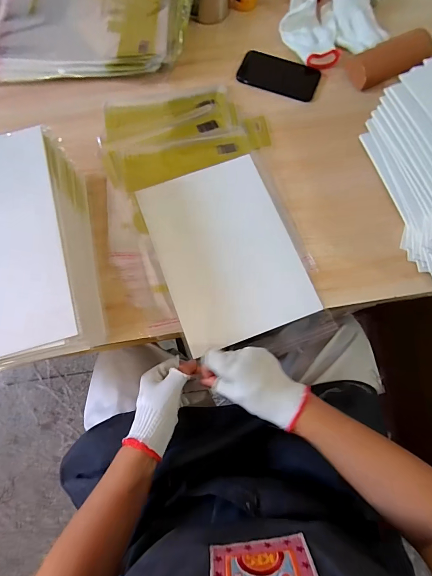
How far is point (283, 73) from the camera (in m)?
0.605
